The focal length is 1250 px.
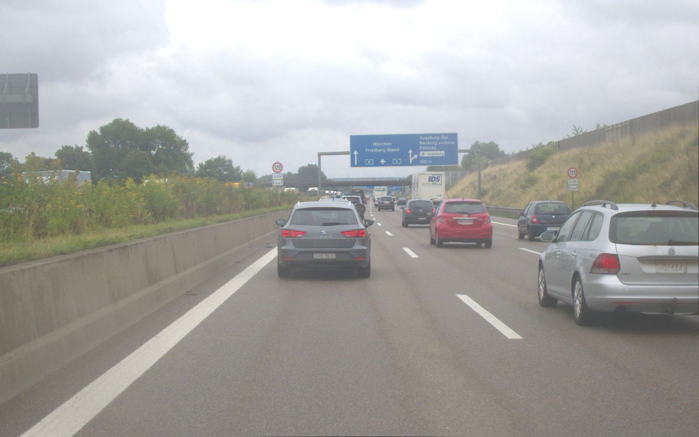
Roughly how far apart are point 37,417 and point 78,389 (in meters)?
1.08

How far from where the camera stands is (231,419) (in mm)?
8718

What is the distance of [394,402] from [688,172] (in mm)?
66835

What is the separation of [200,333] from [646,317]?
4.79 metres

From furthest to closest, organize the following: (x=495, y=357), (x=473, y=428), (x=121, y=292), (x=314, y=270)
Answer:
(x=314, y=270)
(x=121, y=292)
(x=495, y=357)
(x=473, y=428)

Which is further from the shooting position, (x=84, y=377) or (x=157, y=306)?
(x=157, y=306)

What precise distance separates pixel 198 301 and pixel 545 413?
9.61 metres

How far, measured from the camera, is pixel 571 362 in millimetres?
11582

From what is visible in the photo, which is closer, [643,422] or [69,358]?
[643,422]

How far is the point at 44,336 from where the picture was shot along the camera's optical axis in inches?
406

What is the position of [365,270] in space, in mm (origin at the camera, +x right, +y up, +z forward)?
(314, -949, 21098)

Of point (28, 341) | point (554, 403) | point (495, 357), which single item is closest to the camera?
point (554, 403)

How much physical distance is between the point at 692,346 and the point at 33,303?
264 inches

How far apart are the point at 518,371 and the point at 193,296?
27.5 feet

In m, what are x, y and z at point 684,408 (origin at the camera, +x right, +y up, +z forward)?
(2.44, -1.39, 9.02)

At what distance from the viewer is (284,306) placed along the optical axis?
17197 mm

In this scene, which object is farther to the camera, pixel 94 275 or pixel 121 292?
pixel 121 292

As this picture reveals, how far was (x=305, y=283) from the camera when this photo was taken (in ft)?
70.7

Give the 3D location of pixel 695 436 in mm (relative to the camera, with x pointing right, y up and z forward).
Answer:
(2254, -1426, 8060)

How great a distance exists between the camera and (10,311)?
9.43 metres

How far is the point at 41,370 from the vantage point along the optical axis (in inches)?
388

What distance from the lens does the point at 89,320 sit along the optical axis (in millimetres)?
11980

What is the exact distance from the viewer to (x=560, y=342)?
1332cm
